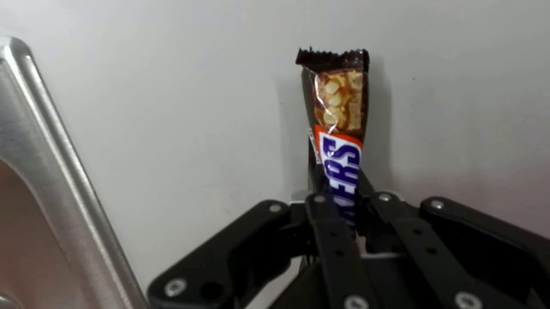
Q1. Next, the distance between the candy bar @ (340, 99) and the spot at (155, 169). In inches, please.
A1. 4.2 inches or so.

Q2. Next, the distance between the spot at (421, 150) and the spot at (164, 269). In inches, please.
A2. 6.5 inches or so.

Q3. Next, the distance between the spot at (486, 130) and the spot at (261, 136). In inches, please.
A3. 4.8 inches or so.

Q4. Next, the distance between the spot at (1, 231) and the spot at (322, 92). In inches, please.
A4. 7.7 inches or so.

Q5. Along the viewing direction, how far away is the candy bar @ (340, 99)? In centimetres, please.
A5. Around 13.7 centimetres.

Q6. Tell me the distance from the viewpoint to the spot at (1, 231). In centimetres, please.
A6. The spot at (1, 231) sits about 18.0 centimetres away.

